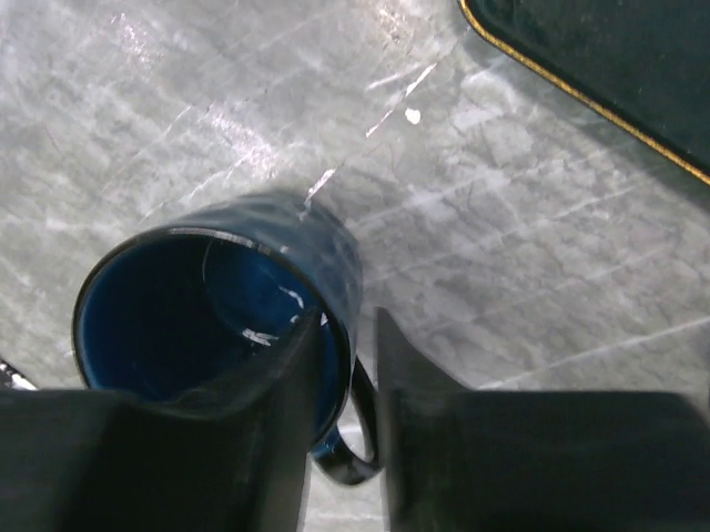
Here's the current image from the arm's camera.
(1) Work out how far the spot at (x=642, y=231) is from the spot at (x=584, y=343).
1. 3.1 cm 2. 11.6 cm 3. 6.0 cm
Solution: 3.
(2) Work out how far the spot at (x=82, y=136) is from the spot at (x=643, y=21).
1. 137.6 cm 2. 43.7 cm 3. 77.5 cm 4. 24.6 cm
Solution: 4.
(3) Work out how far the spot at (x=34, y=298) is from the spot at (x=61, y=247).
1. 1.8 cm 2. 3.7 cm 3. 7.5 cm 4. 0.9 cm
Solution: 2.
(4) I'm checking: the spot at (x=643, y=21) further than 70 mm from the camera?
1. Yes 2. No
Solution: 1.
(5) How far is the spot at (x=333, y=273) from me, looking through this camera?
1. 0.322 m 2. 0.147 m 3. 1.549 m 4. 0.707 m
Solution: 2.
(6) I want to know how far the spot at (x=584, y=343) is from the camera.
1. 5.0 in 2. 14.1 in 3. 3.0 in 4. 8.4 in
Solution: 4.
